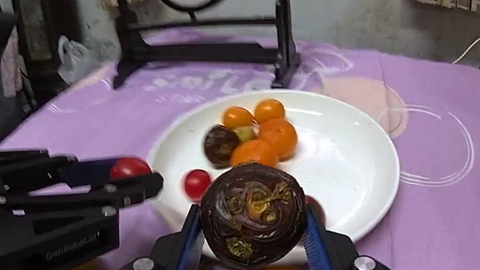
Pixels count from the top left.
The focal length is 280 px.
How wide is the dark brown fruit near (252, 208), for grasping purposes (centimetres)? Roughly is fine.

4

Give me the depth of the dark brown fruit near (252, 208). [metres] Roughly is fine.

0.11

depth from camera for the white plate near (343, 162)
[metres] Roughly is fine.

0.29

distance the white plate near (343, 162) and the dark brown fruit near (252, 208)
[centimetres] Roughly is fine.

21

